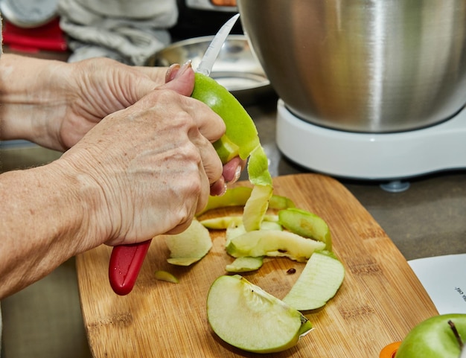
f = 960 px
Compute the norm of the vector from the paring knife at (138, 252) to the green apple slice at (252, 316). Answer in m. Answer in JSON. Answer: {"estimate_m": 0.084}
Please report the distance between the lens and the paring knife. Answer in m. Answer in JSON. Answer: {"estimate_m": 0.581}
How far away from the viewer does point (364, 293) sit? Answer in m. Answer in JSON. Answer: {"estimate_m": 0.638}
What is the depth value of the green apple slice at (252, 316)? Answer in m. Answer in JSON. Answer: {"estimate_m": 0.600}
Depth estimate for point (300, 30), please. Answer in m. Answer in JSON. Answer: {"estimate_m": 0.695}
Estimate the distance between the camera and point (191, 256). Answer in m. Answer in JSON. Answer: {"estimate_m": 0.677}
